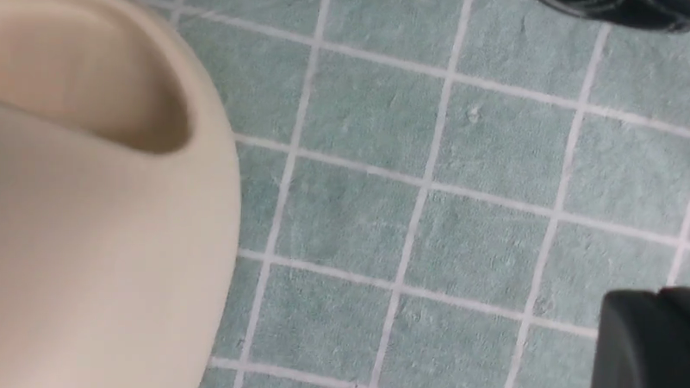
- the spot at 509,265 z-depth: 11.1 in
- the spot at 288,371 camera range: 11.2 in
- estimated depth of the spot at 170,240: 9.1 in
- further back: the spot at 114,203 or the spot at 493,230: The spot at 493,230
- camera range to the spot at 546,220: 11.1 in
